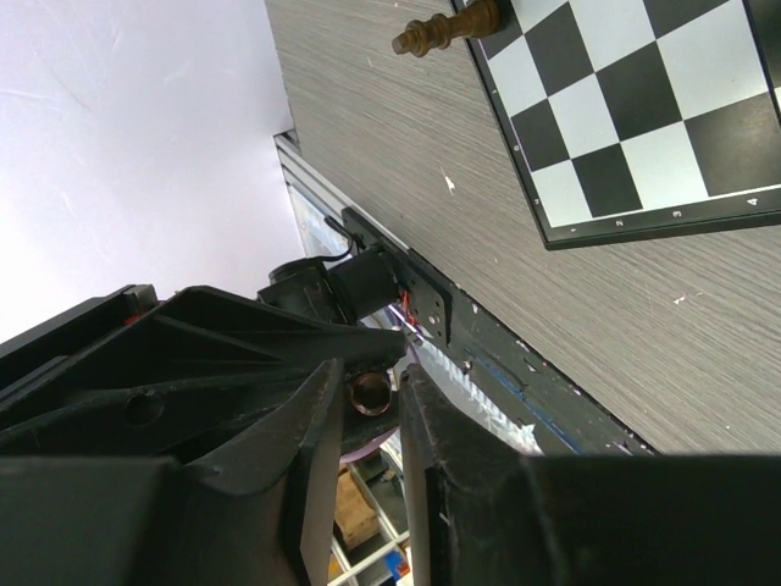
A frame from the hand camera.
Input: Distance of the checkered board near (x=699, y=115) from the gripper fingertips?
Options: 6.1 inches | 26.7 inches | 12.8 inches
Output: 6.1 inches
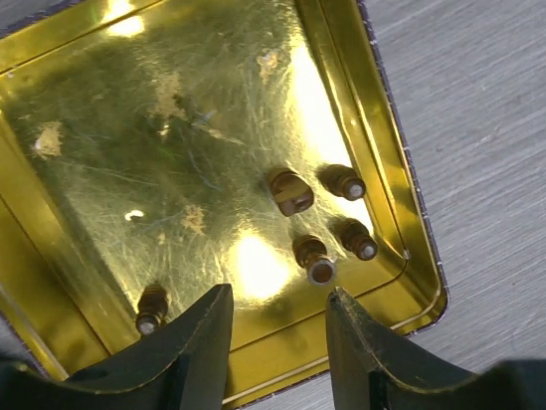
Input: Distance of the shiny gold square tin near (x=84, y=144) from the gripper fingertips?
Options: 4.7 inches | 8.6 inches
Output: 4.7 inches
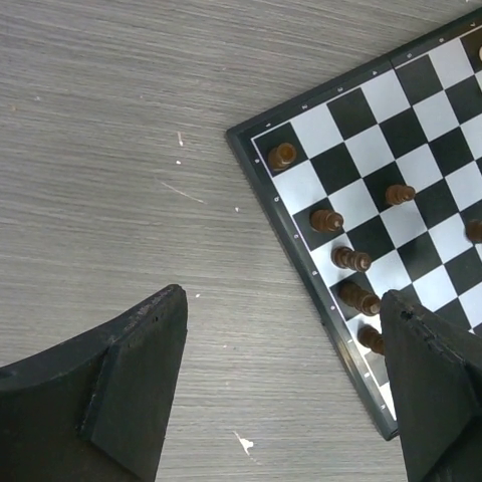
Input: Distance of the checkered board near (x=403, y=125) from the gripper fingertips?
Options: 9.5 inches | 16.7 inches
Output: 9.5 inches
